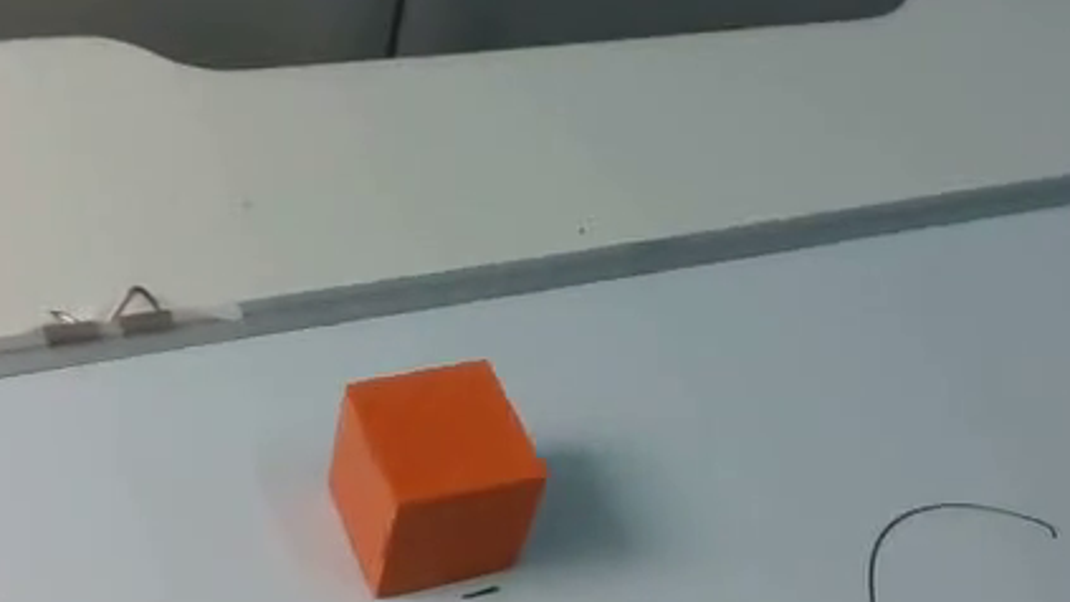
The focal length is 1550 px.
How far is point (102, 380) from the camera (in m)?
0.533
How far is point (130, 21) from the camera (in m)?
0.719
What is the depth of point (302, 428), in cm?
53.4
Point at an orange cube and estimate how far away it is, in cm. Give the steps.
Pixel: (433, 464)
Endpoints: (413, 372), (461, 579)
Size in the image = sqrt((461 - 413)^2 + (579 - 372)^2) = 212 px
Real size ≈ 6.8 cm
Depth = focal length * real size / size in the image = 1550 * 6.8 / 212 = 49.7 cm
